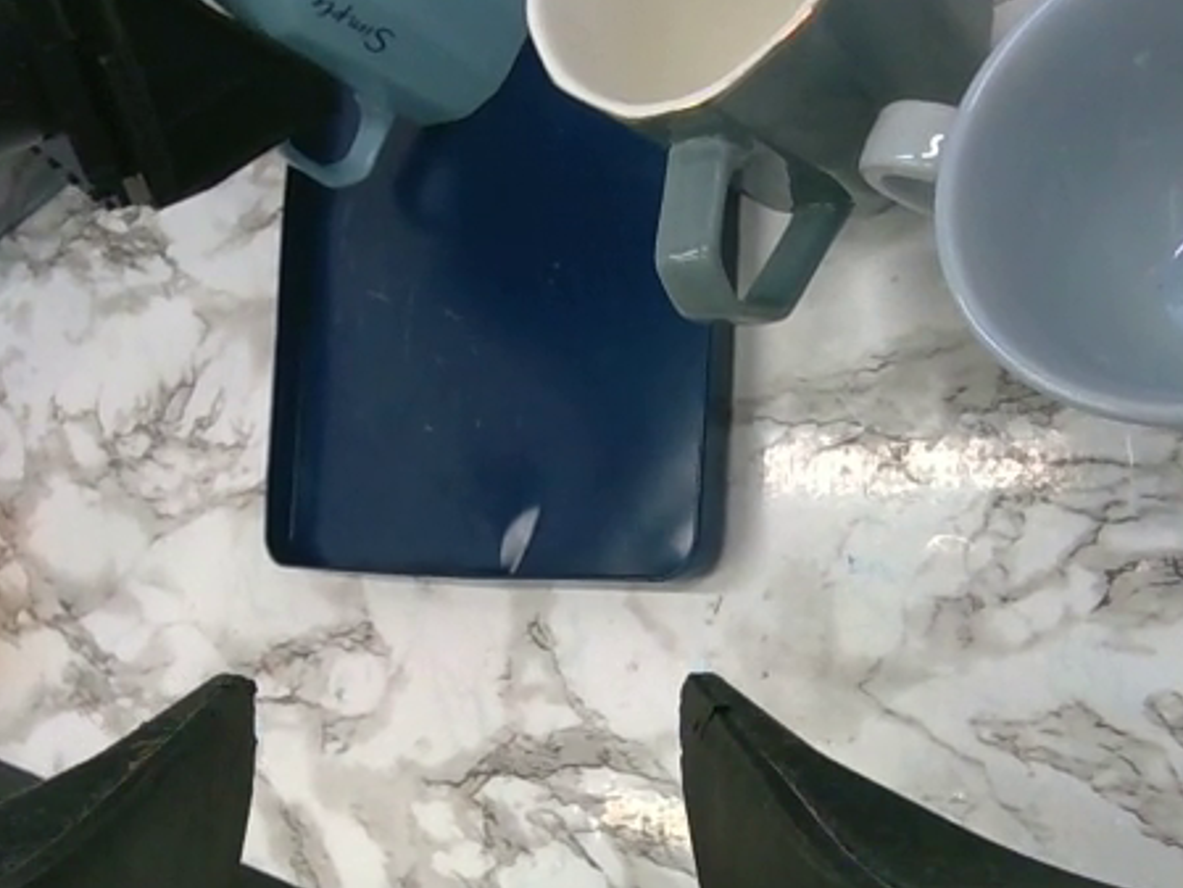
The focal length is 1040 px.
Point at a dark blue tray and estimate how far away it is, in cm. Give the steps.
Position in the image: (496, 404)
Endpoints: (491, 576), (516, 63)
Apparent size = √((516 − 491)² + (576 − 63)²) = 514 px
Physical size ≈ 19.2 cm
Depth = focal length × physical size / apparent size = 1040 × 19.2 / 514 = 38.8 cm
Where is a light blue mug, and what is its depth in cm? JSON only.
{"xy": [404, 9], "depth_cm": 35.8}
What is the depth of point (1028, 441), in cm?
26.7
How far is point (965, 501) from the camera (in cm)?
27.6
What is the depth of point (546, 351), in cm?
36.7
